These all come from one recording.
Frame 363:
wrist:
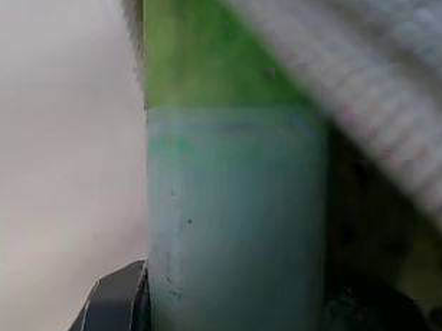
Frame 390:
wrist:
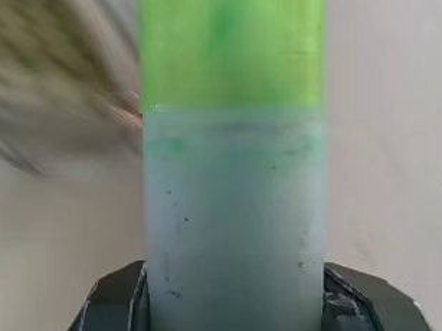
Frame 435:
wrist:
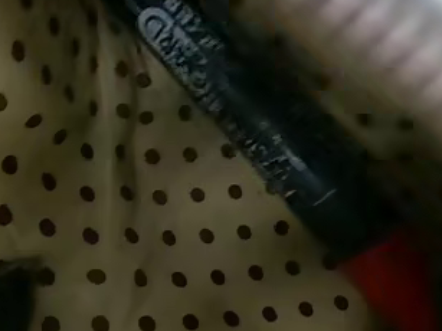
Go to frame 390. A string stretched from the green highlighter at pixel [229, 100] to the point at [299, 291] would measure 2.7 cm.
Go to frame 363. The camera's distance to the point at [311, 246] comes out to 7.8 cm.
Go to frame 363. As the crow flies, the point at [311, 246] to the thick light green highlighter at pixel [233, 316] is 1.4 cm.
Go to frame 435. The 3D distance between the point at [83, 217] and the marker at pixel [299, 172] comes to 4.2 cm.
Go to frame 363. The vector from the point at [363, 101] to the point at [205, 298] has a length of 3.3 cm.
